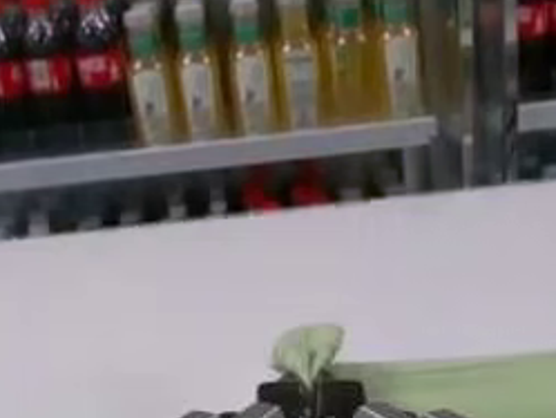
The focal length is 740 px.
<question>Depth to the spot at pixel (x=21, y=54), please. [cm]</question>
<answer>103.5 centimetres.</answer>
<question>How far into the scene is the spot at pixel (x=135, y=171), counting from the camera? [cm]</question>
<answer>106.3 centimetres.</answer>
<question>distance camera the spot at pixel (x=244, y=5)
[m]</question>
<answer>1.044 metres.</answer>
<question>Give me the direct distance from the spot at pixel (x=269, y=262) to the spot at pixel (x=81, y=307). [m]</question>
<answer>0.123 metres.</answer>
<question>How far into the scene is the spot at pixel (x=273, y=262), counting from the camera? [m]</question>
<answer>0.485 metres.</answer>
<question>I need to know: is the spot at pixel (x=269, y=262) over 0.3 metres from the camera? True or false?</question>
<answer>True.</answer>
